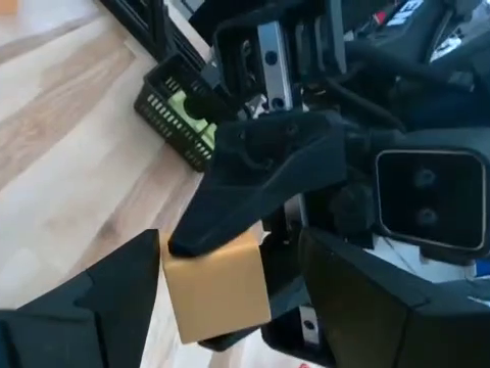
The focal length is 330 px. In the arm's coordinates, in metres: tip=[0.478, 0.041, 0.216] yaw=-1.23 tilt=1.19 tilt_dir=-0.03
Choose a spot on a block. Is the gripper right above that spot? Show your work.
Block: at (215, 281)
Going straight down, the gripper lands at: (232, 242)
Offset right in the image ~ -0.002 m
Offset up in the image ~ -0.013 m
Image right, in the arm's axes = (cos(yaw), sin(yaw)) = (cos(-1.23), sin(-1.23)) = (0.334, -0.942)
Image up, in the arm's axes = (-sin(yaw), cos(yaw)) = (0.942, 0.334)
Move = offset right * image right + offset up * image up = -0.002 * (0.334, -0.942) + (-0.013) * (0.942, 0.334) = (-0.013, -0.002) m
Goal = tip + move = (0.478, 0.041) + (-0.013, -0.002) = (0.465, 0.039) m
Distance to move = sqrt((-0.013)**2 + (-0.002)**2) = 0.013 m
Lined up (within 0.02 m)? 0.013 < 0.02, so yes
